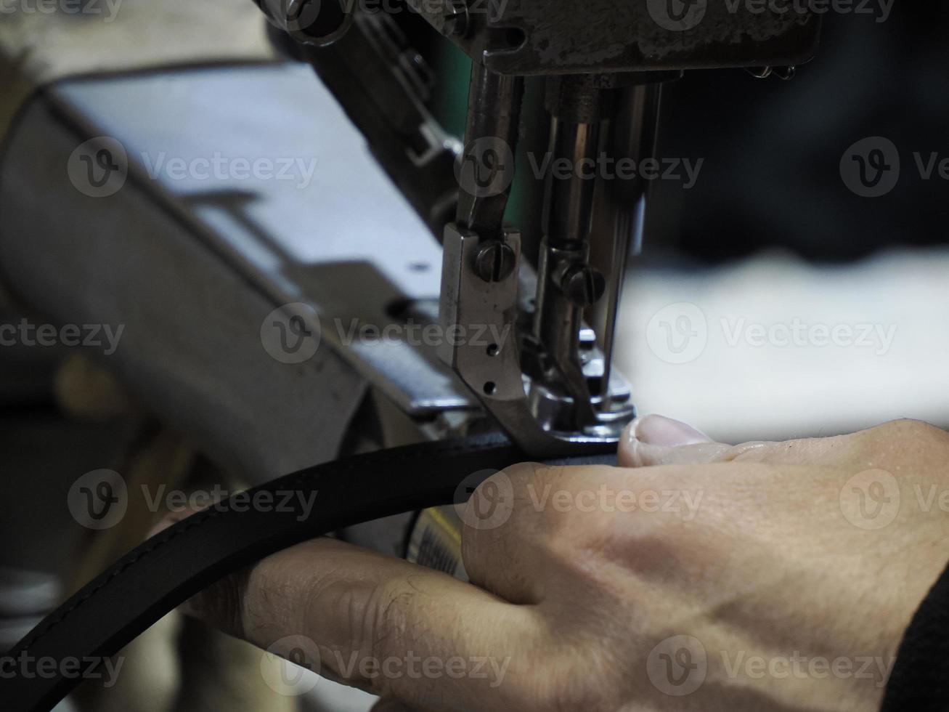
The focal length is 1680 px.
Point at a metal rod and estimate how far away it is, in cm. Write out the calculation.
Position in the image: (629, 206)
Edges: (600, 408), (643, 86)
Size in pixels = √((643 - 600)² + (408 - 86)²) = 325 px
Actual size ≈ 6.0 cm
Distance = focal length × actual size / size in pixels = 1680 × 6.0 / 325 = 31.0 cm
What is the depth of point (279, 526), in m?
0.298
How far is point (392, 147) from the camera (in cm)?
36.9
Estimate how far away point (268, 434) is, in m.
0.361
